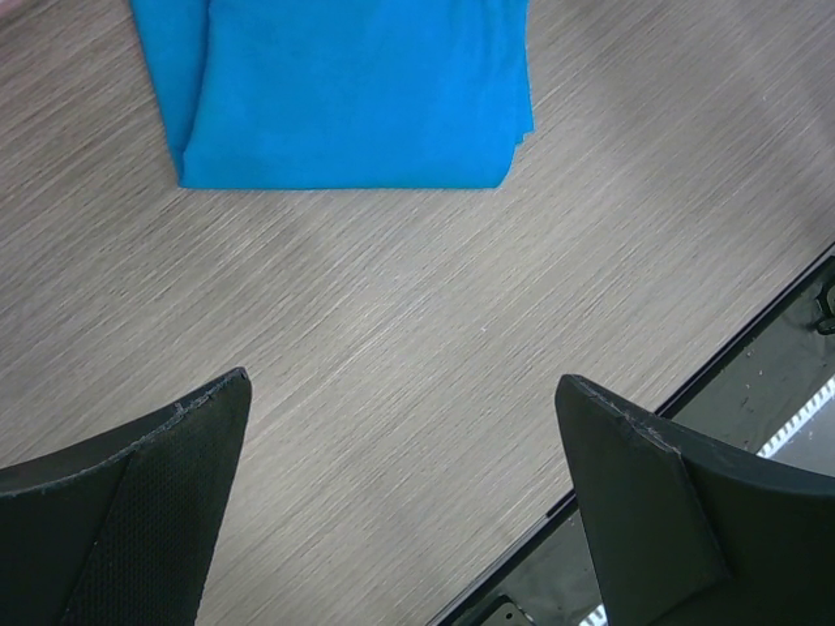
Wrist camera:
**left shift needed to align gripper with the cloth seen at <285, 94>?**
yes

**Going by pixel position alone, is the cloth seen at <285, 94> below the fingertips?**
no

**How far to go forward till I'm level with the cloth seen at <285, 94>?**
8.3 in

